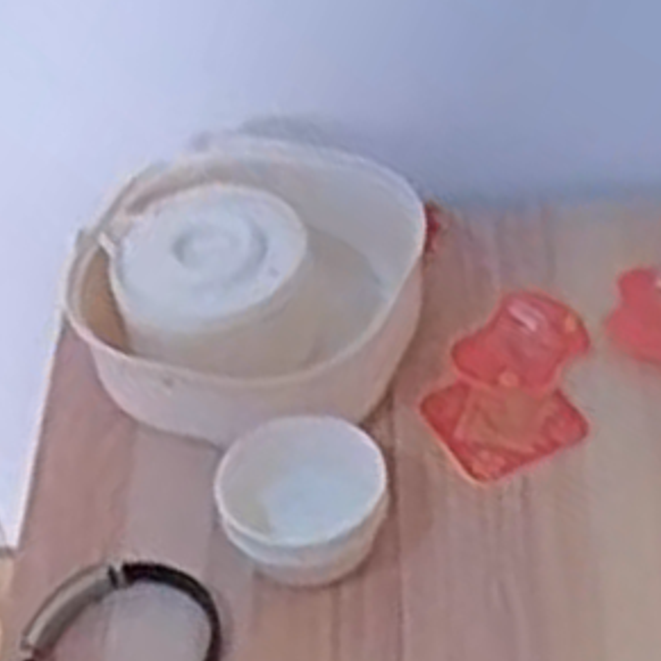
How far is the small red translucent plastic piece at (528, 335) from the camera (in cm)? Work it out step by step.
Edge pixels: (482, 383), (567, 306)
Actual size ≈ 4.8 cm
Size in the image = √((567 − 482)² + (383 − 306)²) = 115 px
Focal length ≈ 1680 px
Depth = focal length × actual size ÷ size in the image = 1680 × 4.8 ÷ 115 = 70.1 cm
